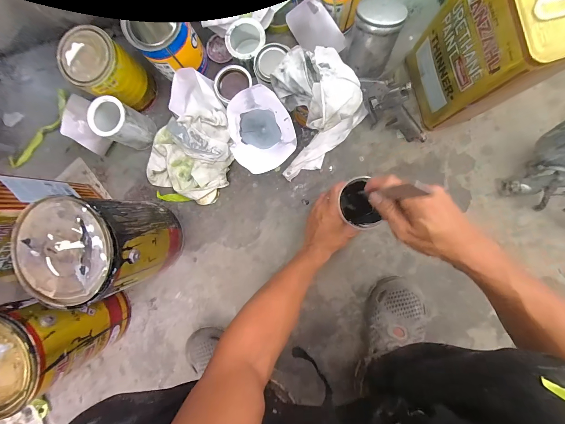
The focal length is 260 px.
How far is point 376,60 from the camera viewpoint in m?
0.436

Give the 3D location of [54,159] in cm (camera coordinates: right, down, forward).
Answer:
(-52.8, -12.1, 59.5)

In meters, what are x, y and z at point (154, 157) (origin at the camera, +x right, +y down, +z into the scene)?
(-0.266, -0.113, 0.533)

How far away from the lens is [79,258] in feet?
1.196

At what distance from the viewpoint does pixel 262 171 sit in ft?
1.295

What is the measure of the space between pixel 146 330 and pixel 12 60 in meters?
0.666

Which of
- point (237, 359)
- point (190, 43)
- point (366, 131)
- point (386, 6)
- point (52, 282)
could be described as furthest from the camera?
point (366, 131)

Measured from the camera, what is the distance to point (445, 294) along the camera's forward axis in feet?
1.744

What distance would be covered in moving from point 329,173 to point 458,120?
292 mm

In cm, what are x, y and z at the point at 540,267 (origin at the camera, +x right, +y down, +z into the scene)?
(52.6, 11.3, 52.3)

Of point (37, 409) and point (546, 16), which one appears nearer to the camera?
point (546, 16)

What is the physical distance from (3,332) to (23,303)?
2.11 inches

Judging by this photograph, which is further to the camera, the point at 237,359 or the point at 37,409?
the point at 37,409

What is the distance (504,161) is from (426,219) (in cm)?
39.8

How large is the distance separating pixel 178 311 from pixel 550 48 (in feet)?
2.372

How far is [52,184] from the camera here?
0.470 meters

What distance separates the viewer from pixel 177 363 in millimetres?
572

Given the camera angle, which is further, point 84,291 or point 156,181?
point 156,181

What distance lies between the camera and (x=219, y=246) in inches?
21.80

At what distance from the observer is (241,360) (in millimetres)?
273

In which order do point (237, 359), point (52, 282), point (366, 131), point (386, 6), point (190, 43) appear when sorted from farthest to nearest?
1. point (366, 131)
2. point (190, 43)
3. point (386, 6)
4. point (52, 282)
5. point (237, 359)

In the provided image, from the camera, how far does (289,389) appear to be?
1.826 feet

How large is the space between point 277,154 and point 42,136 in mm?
579
